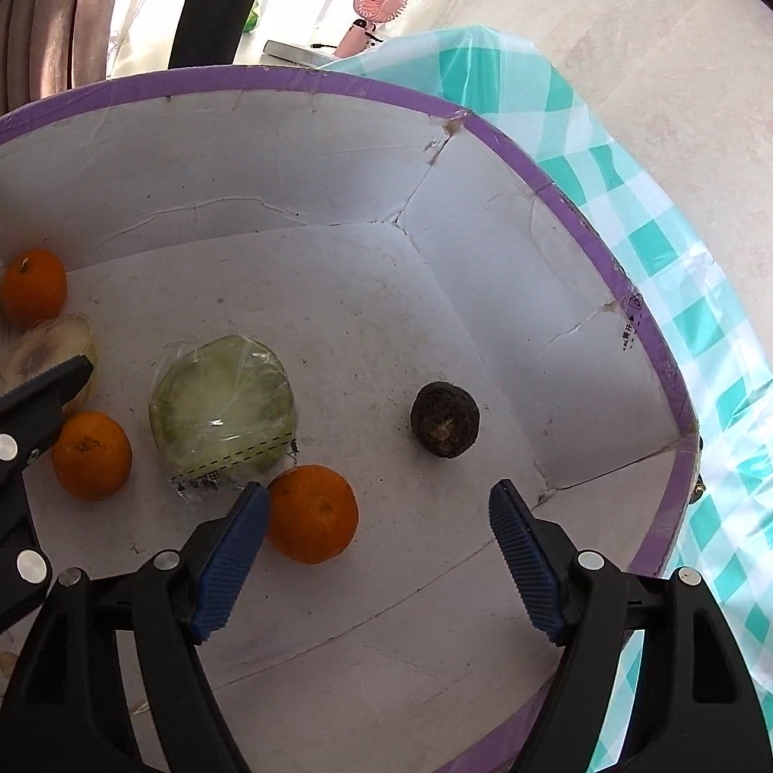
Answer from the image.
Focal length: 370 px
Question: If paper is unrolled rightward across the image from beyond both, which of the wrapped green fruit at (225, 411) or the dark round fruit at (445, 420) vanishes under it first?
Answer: the wrapped green fruit

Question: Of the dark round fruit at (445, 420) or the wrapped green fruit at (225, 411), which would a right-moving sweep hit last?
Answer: the dark round fruit

